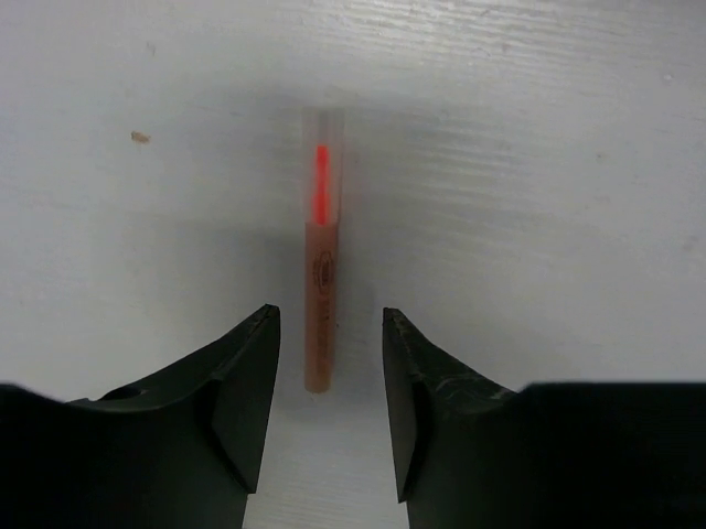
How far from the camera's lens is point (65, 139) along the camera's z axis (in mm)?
156

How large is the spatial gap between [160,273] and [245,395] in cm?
8.5

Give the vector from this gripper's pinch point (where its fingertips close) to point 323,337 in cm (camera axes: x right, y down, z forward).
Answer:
(-0.3, 1.2, 3.1)

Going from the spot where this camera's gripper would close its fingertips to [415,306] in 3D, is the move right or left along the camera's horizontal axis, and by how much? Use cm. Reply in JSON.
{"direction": "right", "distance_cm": 3.3}

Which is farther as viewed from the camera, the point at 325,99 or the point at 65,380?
the point at 65,380

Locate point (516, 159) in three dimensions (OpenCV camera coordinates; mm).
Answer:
(58, -37, 146)

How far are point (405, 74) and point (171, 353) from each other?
0.15 metres

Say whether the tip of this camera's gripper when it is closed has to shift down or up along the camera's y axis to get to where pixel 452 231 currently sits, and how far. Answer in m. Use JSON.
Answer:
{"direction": "up", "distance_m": 0.030}

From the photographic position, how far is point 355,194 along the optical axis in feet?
0.51

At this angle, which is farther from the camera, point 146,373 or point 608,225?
point 146,373

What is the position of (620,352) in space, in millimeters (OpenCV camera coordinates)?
(112, 34, 173)

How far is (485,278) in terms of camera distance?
6.49 inches

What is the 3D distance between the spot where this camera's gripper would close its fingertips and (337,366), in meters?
0.05

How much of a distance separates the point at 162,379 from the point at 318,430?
0.13 meters

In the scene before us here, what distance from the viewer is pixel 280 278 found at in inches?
6.78

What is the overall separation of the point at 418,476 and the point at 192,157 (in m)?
0.13

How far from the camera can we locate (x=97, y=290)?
0.18 meters

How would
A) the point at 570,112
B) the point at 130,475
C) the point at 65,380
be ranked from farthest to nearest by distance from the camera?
1. the point at 65,380
2. the point at 570,112
3. the point at 130,475

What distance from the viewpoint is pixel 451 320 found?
17.4 cm

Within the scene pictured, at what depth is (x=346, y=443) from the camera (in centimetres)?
20.6

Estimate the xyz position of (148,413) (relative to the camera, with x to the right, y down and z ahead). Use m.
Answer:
(-0.027, 0.020, 0.059)

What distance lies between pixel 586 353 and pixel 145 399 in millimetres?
168

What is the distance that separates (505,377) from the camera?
18.3cm

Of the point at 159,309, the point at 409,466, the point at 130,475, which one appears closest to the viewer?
the point at 130,475

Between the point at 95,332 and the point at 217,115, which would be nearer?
the point at 217,115

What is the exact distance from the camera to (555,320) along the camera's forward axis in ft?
0.56

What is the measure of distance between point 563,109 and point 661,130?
0.03 meters
